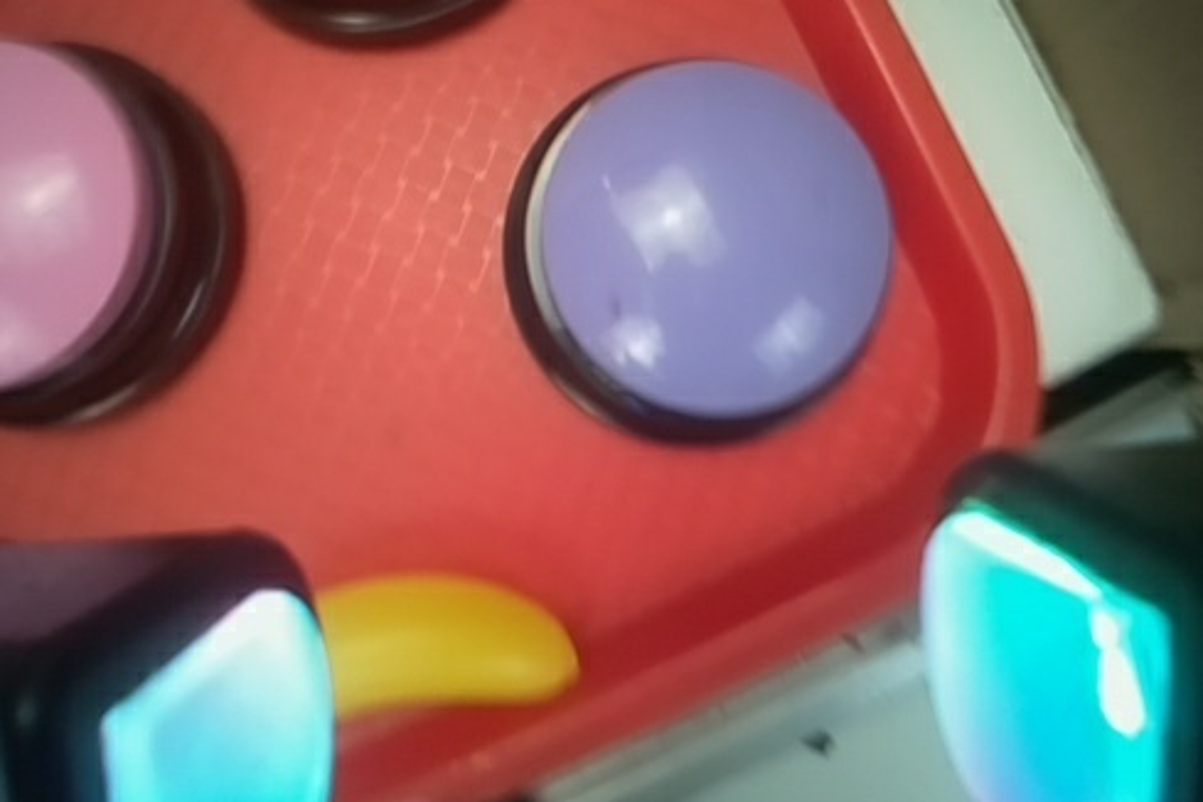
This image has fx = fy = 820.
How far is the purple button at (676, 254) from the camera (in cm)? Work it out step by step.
Real size ≈ 7.4 cm
Edges: (530, 287), (888, 208)
Size in pixels = √((888 − 530)² + (287 − 208)²) = 367 px
Depth = focal length × real size / size in pixels = 820 × 7.4 / 367 = 16.5 cm
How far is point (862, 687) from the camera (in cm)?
18.4
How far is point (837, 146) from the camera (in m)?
0.16
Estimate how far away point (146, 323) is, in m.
0.16
